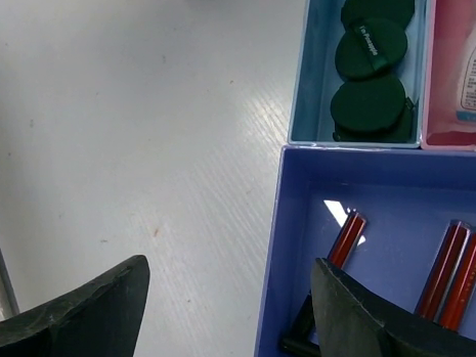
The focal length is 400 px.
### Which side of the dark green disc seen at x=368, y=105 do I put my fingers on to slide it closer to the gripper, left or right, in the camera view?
right

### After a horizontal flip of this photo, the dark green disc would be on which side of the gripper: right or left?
left

